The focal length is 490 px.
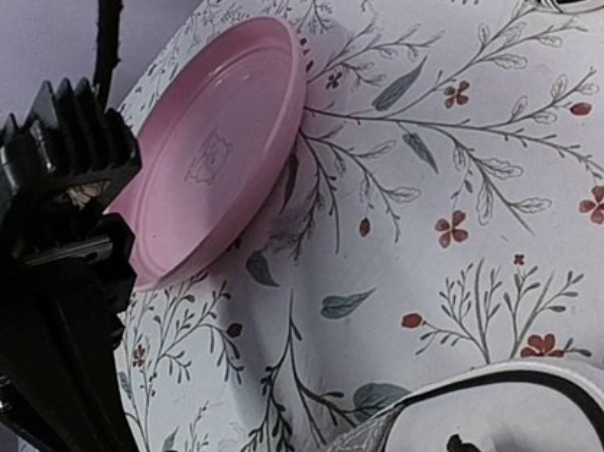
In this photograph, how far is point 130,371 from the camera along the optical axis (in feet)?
0.97

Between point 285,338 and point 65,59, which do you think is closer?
point 285,338

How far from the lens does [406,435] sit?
0.395 feet

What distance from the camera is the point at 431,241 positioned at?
17.7 cm

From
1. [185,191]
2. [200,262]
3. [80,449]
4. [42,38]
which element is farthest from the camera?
[42,38]

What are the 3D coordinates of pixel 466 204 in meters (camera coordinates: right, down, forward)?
(0.060, -0.008, 0.173)

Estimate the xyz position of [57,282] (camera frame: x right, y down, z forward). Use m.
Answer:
(-0.083, 0.019, 0.153)

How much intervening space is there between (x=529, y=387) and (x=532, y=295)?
0.05 m

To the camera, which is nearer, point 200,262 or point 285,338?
point 285,338

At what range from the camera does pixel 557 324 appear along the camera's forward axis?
131mm

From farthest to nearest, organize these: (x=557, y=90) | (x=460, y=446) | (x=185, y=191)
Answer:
1. (x=185, y=191)
2. (x=557, y=90)
3. (x=460, y=446)

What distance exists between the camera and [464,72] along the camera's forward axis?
19.8 cm

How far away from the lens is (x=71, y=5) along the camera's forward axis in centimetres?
55.2

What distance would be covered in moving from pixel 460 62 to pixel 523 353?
12.9cm

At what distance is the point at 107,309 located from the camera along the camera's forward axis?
0.521ft

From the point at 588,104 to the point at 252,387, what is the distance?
179mm

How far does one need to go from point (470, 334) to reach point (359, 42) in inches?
7.09

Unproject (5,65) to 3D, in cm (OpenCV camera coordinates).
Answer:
(-41.5, -22.2, 57.7)

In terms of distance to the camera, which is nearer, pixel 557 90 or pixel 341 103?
pixel 557 90

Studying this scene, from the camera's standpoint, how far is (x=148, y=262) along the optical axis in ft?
1.05

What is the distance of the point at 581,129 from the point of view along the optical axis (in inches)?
5.84

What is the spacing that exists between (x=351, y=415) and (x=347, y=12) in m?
0.23

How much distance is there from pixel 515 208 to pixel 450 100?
63 mm
